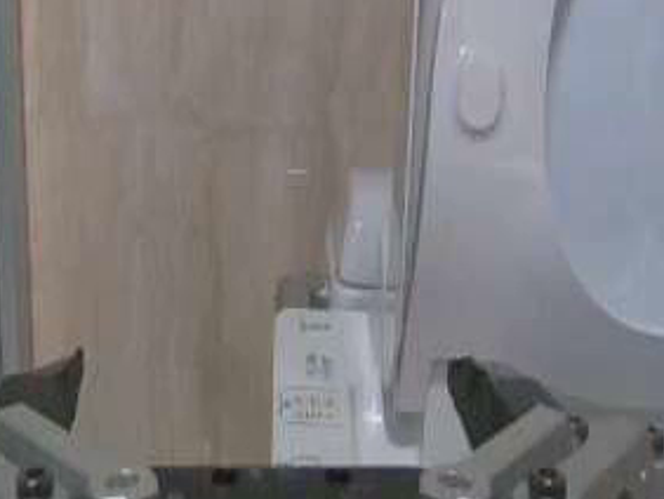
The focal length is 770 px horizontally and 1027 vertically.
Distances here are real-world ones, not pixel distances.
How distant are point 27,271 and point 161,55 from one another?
25.4cm

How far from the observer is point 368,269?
0.73 metres

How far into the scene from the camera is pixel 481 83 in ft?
1.80

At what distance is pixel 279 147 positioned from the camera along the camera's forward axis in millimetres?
887

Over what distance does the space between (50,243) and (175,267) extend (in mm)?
151

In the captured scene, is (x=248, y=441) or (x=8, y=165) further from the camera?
(x=248, y=441)

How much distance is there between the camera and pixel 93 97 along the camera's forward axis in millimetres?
856

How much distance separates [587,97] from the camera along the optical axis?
626 millimetres

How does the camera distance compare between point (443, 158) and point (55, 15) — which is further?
point (55, 15)

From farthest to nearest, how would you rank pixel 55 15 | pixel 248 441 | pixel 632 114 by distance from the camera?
1. pixel 248 441
2. pixel 55 15
3. pixel 632 114

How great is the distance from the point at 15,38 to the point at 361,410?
0.50 meters

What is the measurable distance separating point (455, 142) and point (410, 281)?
7.9 cm

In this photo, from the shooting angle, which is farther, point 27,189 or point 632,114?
point 27,189

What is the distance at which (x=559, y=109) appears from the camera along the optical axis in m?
0.62

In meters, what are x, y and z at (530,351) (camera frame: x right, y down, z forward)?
(0.139, 0.053, 0.578)

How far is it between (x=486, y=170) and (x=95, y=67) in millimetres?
499

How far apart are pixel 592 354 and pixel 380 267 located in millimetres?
200

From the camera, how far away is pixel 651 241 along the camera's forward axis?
64.2 cm

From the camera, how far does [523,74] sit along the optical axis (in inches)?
22.04

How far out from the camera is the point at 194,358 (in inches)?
36.54

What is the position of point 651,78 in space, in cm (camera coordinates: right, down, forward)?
(24.7, -10.3, 62.6)

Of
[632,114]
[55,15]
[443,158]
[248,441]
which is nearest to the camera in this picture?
[443,158]

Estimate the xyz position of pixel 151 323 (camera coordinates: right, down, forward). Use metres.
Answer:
(-0.220, 0.065, 0.915)
